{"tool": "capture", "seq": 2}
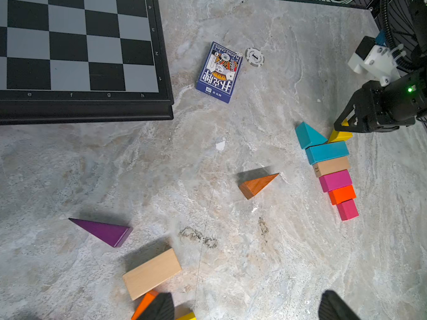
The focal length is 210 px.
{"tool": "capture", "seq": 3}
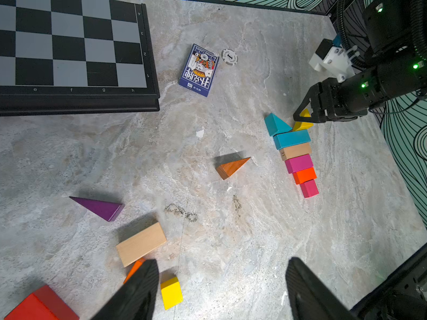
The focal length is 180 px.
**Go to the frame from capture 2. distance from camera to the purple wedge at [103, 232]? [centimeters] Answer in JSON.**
{"estimate_cm": 23.9}

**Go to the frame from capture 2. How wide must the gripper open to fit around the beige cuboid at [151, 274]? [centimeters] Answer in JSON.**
{"estimate_cm": 2.9}

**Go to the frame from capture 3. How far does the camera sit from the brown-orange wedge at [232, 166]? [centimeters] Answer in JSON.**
{"estimate_cm": 31.3}

